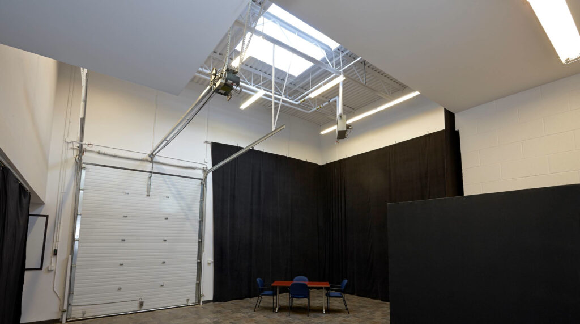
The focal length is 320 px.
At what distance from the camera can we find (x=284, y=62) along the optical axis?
8258 millimetres

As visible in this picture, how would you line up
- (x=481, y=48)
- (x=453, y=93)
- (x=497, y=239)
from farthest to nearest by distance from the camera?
(x=453, y=93), (x=481, y=48), (x=497, y=239)

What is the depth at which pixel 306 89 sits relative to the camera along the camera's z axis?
993cm

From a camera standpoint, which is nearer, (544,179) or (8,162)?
(8,162)

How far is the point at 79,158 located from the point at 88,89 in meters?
1.72

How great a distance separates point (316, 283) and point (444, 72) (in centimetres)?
570

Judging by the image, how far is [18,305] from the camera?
206 inches

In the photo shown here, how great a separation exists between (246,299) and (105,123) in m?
6.16

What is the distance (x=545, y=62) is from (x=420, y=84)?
1583 millimetres

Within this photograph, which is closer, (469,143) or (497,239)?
(497,239)

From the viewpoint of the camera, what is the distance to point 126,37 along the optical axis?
10.5 feet

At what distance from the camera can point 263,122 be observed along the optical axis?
36.8ft

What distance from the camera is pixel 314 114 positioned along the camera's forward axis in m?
11.8

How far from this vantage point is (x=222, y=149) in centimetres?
989

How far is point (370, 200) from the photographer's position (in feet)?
32.9

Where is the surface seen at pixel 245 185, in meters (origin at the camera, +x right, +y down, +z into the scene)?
(-1.42, 0.76, 10.20)

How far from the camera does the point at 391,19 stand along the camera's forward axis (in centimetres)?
363

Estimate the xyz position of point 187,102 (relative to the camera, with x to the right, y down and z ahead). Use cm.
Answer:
(-303, -174, 945)

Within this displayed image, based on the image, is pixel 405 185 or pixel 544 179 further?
pixel 405 185

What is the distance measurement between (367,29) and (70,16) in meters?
3.09

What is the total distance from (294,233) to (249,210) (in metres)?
1.93

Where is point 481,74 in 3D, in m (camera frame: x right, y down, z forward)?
(2.80, -1.29, 4.68)

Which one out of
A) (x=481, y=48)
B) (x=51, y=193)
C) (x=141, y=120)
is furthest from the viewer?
(x=141, y=120)
